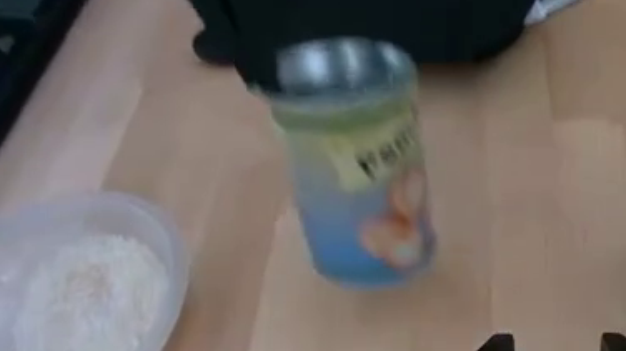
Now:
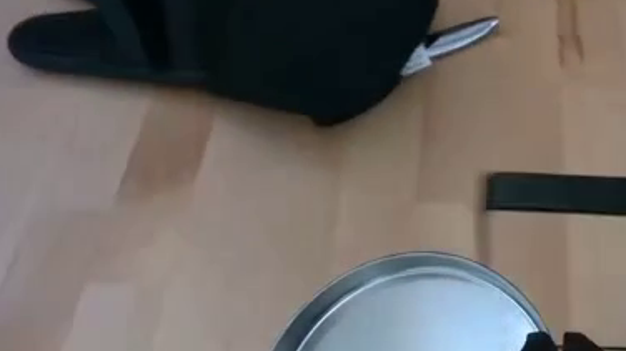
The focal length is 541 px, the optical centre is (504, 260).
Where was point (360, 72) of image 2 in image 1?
[493, 18]
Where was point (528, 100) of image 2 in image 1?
out of view
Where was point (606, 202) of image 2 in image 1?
moved
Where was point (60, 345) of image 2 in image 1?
[265, 259]
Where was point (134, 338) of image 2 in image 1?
hidden
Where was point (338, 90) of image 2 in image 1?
[478, 32]
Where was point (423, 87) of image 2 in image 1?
[540, 36]
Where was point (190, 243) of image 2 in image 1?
hidden
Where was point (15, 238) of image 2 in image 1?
[214, 185]
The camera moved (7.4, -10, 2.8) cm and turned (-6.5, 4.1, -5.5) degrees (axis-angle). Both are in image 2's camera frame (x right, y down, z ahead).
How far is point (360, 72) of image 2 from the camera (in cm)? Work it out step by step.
Same point in image 1: (493, 18)
Lens distortion: small
With the camera's turn undone = (493, 18) rotated by (6.5, -4.1, 5.5) degrees = (480, -62)
Disparity in y = -62 - 72 = -134 px
Pixels from centre = -62 - 260 = -322 px
Depth = (focal length * move down - pixels from centre * move ahead) / disparity = (541 * (-10) - (-322) * 2.8) / (-134) = (-5410 - (-901.6)) / (-134) = -4508.4 / (-134) = 33.6 cm
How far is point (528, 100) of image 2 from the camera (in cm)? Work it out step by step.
Same point in image 1: out of view, so can't triangulate
Depth by eye ~ 37.1 cm
